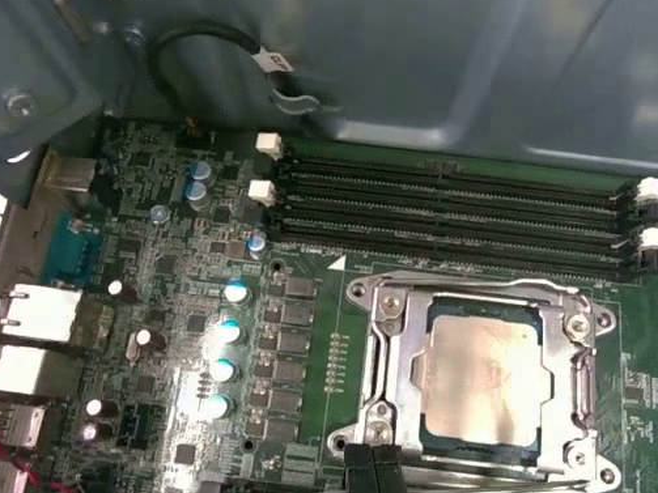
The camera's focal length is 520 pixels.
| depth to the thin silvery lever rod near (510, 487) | 0.172 m |
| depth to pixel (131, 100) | 0.206 m |
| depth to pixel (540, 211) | 0.205 m |
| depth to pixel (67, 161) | 0.187 m |
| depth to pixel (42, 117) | 0.156 m |
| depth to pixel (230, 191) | 0.211 m |
